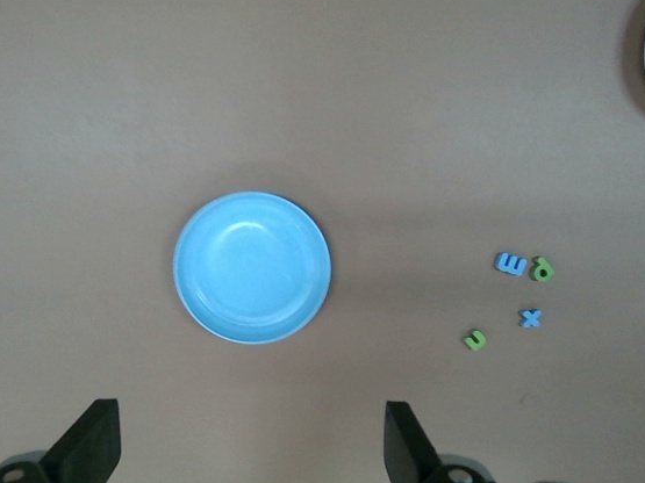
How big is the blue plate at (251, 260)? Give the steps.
True size ≈ 20.2 cm
Edge pixels: (173, 267), (330, 267)
Size in the image = 330 − 173 = 157 px
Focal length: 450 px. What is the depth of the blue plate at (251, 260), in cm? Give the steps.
Distance from the camera = focal length × true size / size in the image = 450 × 20.2 / 157 = 57.9 cm
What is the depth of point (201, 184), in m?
0.581
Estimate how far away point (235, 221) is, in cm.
58.5
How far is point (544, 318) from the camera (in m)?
0.623
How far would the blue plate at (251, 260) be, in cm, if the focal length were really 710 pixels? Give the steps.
Distance from the camera = focal length × true size / size in the image = 710 × 20.2 / 157 = 91.4 cm
